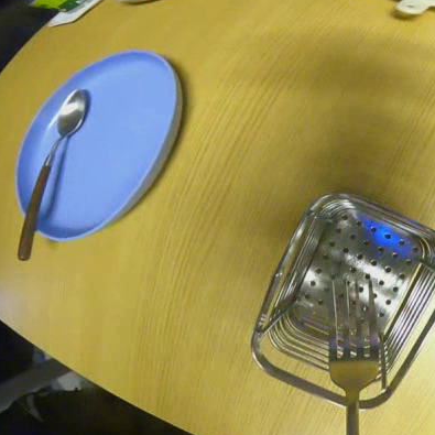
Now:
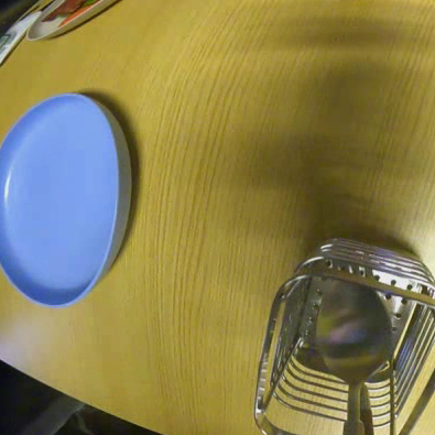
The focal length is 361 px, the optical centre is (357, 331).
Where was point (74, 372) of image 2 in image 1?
[53, 323]
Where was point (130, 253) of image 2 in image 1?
[151, 201]
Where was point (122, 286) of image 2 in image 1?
[131, 239]
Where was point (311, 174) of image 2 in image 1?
[335, 159]
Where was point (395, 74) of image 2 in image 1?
[422, 91]
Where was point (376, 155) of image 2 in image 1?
[394, 152]
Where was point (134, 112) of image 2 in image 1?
[194, 79]
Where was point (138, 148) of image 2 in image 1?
[188, 110]
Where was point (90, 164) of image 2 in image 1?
[138, 122]
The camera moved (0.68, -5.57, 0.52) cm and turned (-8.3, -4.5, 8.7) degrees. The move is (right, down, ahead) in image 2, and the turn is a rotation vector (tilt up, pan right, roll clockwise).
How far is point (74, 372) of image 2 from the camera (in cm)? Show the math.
Match in image 1: (53, 323)
Lens distortion: too large to triangulate
Depth by eye ≈ 30.5 cm
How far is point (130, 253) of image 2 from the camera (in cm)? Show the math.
Match in image 1: (151, 201)
Lens distortion: too large to triangulate
Depth by eye ≈ 23.6 cm
